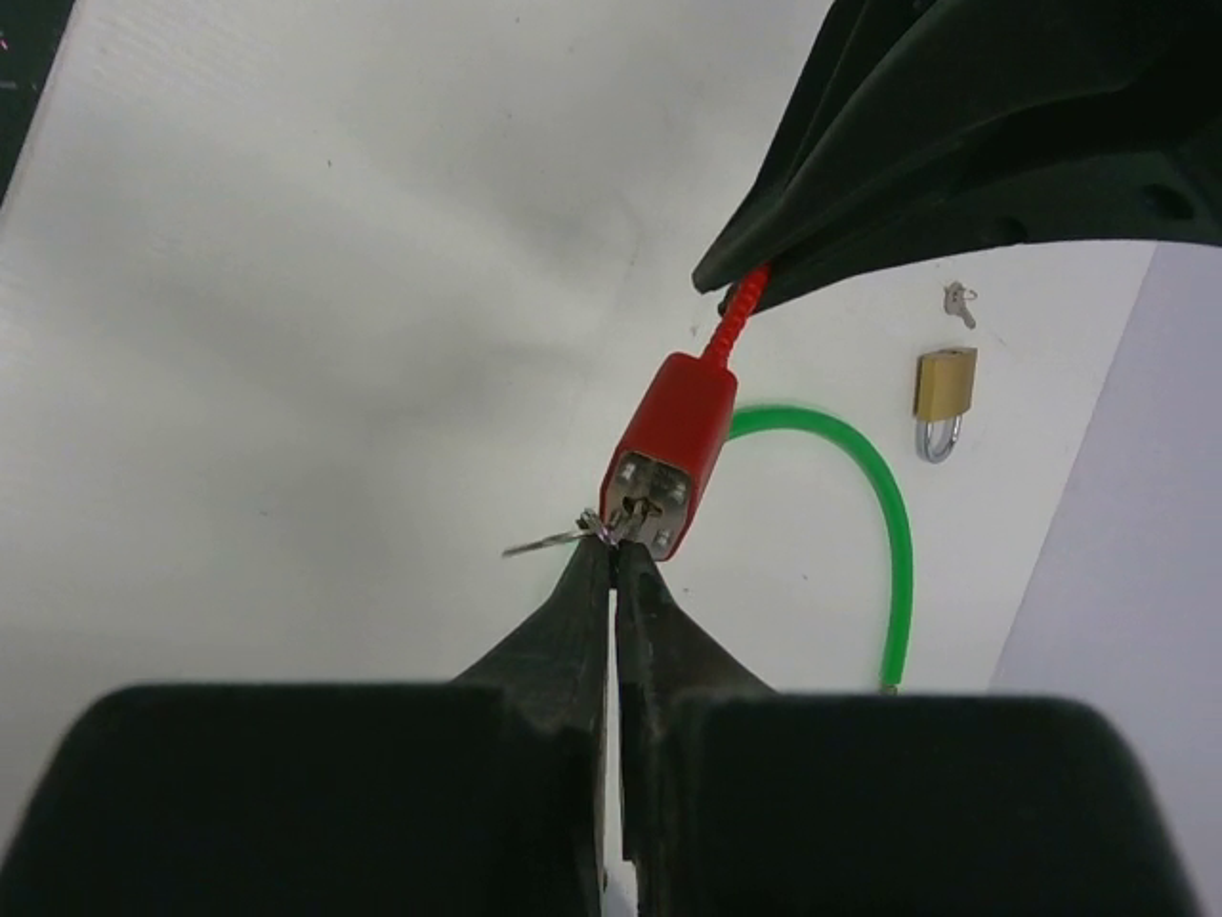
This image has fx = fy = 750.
Estimate how far from the lens the lock @ (944, 371) is. Measure in cm. Return JSON.
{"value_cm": 44.7}

Please, the length of the lock @ (944, 371) (cm)? Return JSON.
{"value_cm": 7.5}

